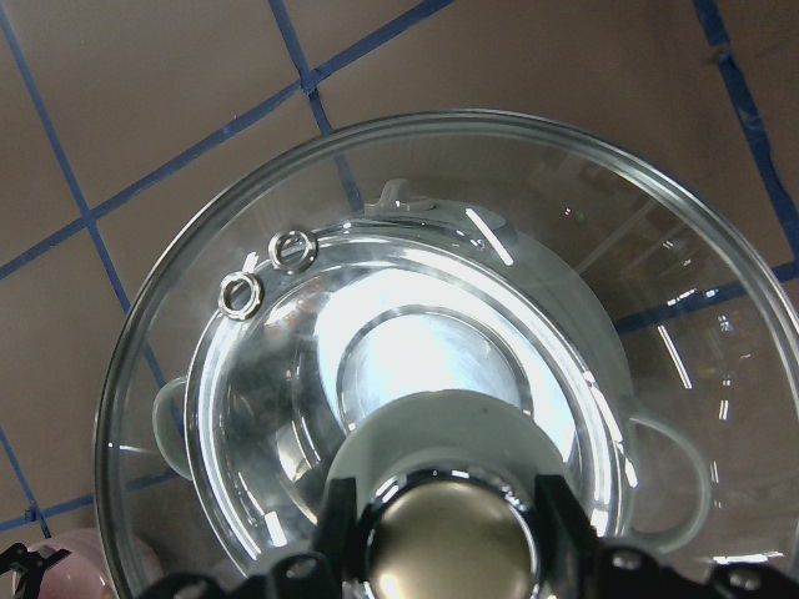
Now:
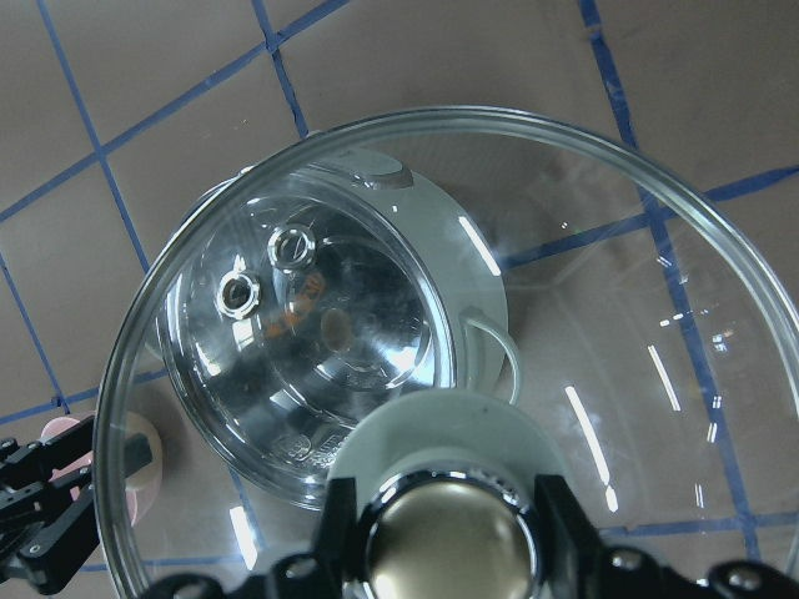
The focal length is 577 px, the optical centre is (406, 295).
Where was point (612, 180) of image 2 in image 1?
[750, 225]
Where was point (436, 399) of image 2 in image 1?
moved
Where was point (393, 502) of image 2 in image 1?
moved
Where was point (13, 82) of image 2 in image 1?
out of view
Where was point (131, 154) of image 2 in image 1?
[128, 218]
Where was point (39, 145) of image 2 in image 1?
[11, 212]
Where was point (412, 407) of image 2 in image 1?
moved
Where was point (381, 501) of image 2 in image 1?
moved
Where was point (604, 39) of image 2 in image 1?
[735, 60]
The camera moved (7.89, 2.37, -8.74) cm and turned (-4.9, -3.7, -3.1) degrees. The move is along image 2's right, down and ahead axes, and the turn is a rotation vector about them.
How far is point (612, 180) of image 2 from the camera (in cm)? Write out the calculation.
Same point in image 1: (750, 225)
Lens distortion: small
Corrected for the turn = (750, 225) rotated by (4.9, 3.7, 3.1) degrees = (813, 191)
Shift in x = 813 − 612 = 201 px
Pixels from centre = 813 − 406 = 407 px
Depth = (focal length × move right − pixels from centre × move ahead) ÷ shift = (577 × 7.89 − 407 × (-8.74)) ÷ 201 = (4552.53 − (-3557.18)) ÷ 201 = 8109.71 ÷ 201 = 40.3 cm
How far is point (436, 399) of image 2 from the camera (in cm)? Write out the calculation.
Same point in image 1: it moved, so can't triangulate
Estimated depth ≈ 17.0 cm
